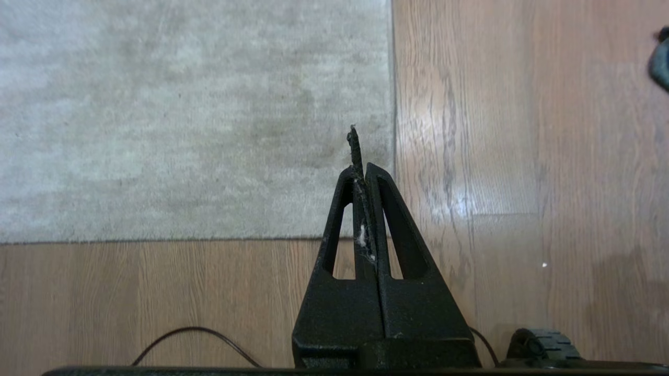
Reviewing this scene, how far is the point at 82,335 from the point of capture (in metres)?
0.636

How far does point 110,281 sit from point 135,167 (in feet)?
0.727

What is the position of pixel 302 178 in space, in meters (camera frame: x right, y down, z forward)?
(-0.063, -0.033, 0.640)

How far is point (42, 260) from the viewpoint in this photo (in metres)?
0.655

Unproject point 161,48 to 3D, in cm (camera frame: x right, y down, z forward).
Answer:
(-35.0, -29.5, 67.5)

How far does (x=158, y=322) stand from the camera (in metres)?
0.632

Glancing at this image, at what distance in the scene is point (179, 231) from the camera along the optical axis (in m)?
0.640

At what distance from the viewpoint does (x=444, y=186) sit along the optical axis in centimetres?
64.7

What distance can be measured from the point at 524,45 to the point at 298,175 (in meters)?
0.519

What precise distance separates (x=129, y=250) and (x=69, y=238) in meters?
0.120

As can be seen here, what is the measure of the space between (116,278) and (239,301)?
0.787 feet

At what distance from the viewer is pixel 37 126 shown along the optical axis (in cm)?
66.0

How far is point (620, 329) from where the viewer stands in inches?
24.21

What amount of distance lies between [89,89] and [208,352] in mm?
563

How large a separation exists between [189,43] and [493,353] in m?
0.830

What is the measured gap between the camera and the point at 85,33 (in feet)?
2.222

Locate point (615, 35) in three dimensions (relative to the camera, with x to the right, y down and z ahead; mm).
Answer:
(556, -321, 671)

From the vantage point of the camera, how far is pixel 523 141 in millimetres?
652
